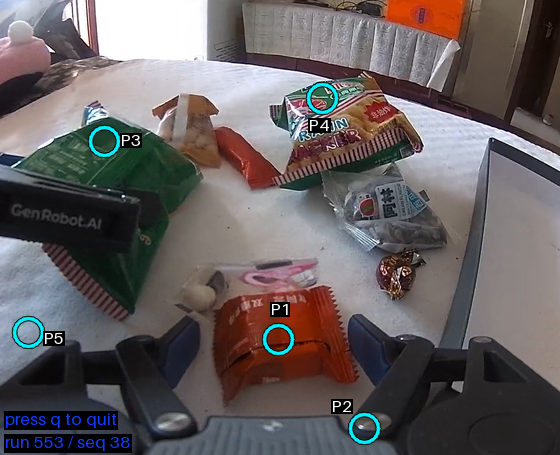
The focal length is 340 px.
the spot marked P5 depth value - 5.7 inches.
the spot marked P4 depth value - 10.3 inches.
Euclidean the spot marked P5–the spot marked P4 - 10.5 inches.
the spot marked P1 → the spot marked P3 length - 6.0 inches.
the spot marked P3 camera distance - 7.0 inches.
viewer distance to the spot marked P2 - 2.1 inches.
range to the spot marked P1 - 4.5 inches.
